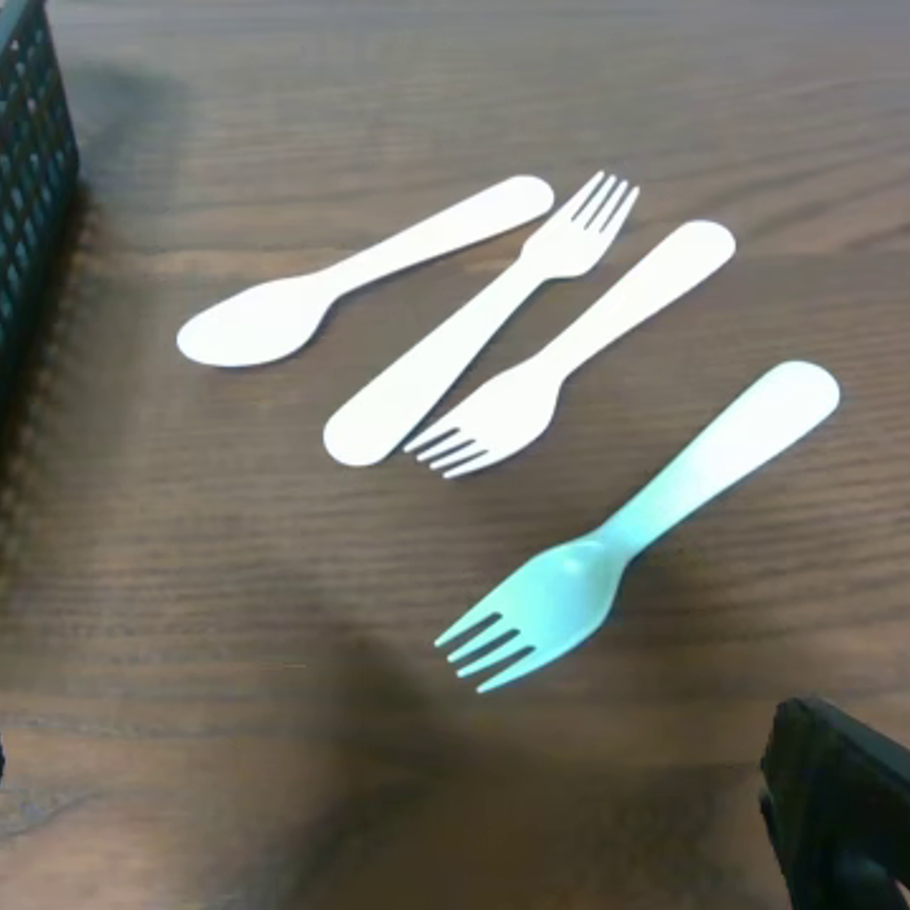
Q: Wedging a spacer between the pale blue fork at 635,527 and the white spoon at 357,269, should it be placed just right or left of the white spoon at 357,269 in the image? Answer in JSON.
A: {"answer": "right"}
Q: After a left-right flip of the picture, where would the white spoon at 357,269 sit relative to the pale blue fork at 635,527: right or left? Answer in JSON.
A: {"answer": "right"}
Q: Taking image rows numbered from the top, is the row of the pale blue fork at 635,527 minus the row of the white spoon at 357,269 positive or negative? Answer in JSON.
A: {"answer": "positive"}
